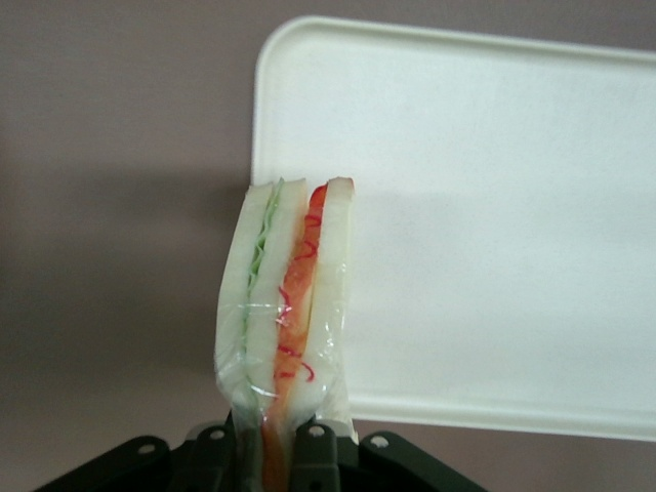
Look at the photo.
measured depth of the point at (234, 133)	260mm
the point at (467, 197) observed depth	271mm
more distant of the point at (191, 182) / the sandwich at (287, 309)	the point at (191, 182)
